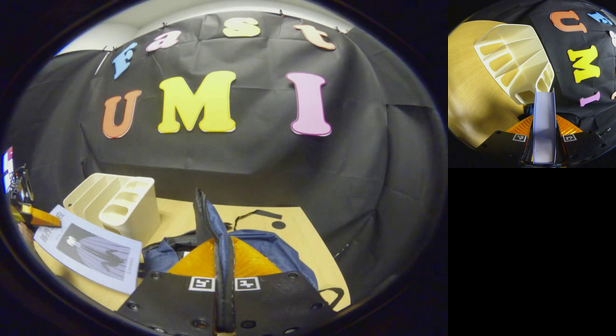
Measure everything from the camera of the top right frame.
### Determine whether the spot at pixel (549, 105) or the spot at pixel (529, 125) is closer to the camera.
the spot at pixel (529, 125)

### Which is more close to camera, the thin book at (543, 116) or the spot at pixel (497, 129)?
the thin book at (543, 116)

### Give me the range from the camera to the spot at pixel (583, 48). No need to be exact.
17 inches

